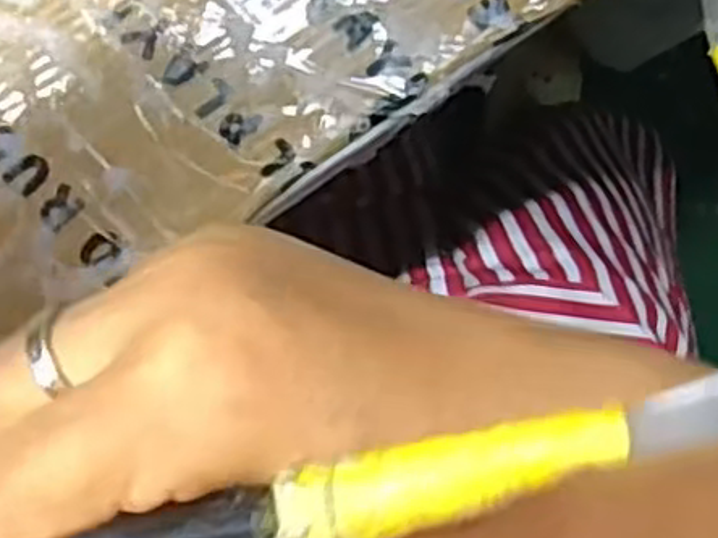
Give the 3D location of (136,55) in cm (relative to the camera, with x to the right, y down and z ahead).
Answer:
(-6.8, -6.7, 33.1)

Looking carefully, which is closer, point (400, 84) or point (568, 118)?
point (400, 84)

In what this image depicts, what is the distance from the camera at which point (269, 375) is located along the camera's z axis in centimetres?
16.1

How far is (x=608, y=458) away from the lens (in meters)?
0.139

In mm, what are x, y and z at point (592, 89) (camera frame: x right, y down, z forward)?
(264, -204, 1140)

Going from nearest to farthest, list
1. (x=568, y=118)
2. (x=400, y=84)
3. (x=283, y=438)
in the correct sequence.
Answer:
(x=283, y=438)
(x=400, y=84)
(x=568, y=118)

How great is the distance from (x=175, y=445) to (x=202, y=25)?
20.2 centimetres

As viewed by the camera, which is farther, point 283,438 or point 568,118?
point 568,118

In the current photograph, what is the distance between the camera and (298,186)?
336mm

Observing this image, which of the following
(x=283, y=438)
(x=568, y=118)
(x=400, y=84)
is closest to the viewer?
(x=283, y=438)

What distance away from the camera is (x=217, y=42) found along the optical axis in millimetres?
331

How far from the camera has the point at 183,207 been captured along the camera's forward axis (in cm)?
33.1

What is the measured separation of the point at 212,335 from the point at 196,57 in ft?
0.622

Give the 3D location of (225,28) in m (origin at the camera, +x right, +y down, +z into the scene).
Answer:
(-0.041, -0.076, 0.331)

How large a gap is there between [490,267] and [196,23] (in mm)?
218

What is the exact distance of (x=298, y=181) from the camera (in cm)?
33.4

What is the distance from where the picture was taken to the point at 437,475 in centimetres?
14.4

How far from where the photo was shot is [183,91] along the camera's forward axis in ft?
1.088

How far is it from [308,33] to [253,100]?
0.028m

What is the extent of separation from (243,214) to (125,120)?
4.6 centimetres

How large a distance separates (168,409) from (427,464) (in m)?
0.040

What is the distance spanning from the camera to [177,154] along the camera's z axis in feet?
1.088
